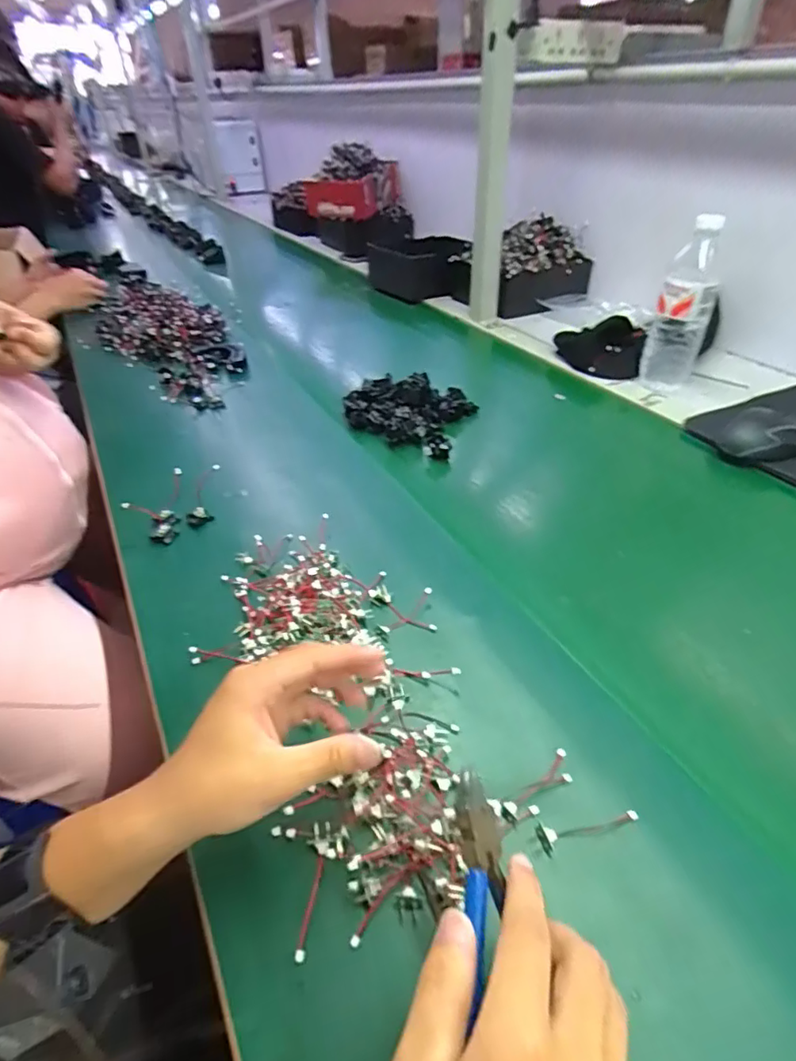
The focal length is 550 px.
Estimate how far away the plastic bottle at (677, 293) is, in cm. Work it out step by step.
Edges: (715, 213), (657, 393)
Real span ≈ 26.7 cm
Span in the image = √((715 - 657)² + (393 - 213)²) = 189 px
Depth = focal length · real span / span in the image = 550 · 26.7 / 189 = 77.7 cm
